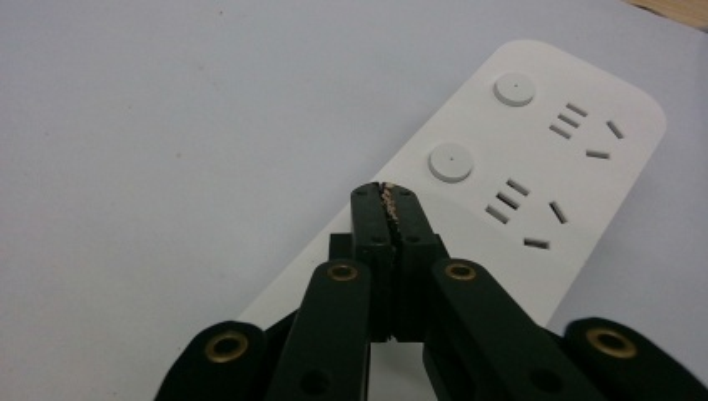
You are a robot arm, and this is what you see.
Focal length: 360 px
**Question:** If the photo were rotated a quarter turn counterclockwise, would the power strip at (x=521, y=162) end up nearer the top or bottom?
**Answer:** top

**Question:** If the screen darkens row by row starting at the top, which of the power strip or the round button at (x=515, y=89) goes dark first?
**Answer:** the round button

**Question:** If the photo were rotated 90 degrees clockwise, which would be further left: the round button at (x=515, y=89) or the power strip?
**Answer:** the power strip

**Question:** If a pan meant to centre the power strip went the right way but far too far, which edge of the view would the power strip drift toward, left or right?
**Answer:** left

